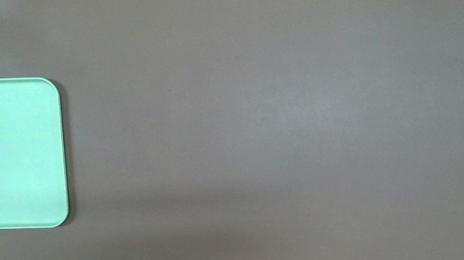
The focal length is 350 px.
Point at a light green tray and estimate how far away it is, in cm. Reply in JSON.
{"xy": [10, 149], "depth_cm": 62.6}
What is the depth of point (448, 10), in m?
0.59
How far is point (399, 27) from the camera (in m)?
0.60
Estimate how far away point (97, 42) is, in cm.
60.8
